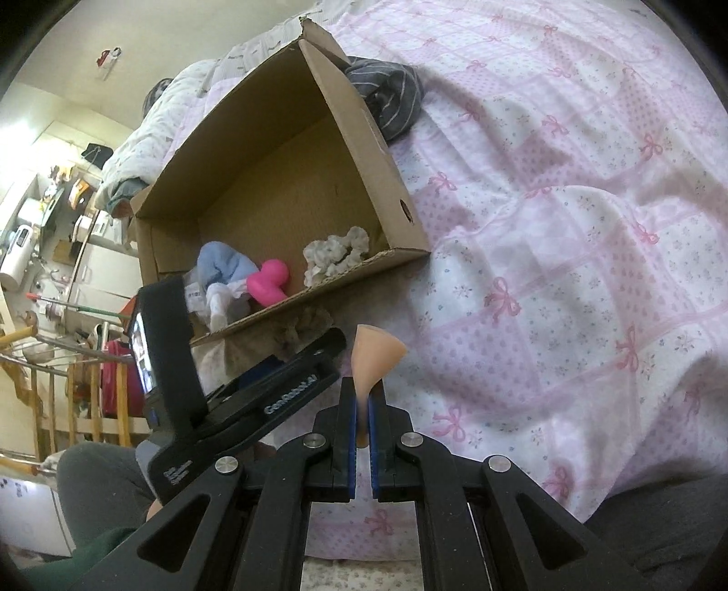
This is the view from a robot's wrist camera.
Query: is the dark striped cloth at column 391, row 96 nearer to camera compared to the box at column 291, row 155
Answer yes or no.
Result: yes
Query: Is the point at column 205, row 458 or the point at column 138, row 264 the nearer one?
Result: the point at column 205, row 458
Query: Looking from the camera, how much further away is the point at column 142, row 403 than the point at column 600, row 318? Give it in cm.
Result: 115.2 cm
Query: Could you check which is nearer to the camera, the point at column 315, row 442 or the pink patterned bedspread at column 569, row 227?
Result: the point at column 315, row 442
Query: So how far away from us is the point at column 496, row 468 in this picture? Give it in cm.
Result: 6.1 cm
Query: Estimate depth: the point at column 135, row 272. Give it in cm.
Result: 206.8 cm
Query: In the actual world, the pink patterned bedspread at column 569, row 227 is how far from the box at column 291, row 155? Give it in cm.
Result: 26.0 cm
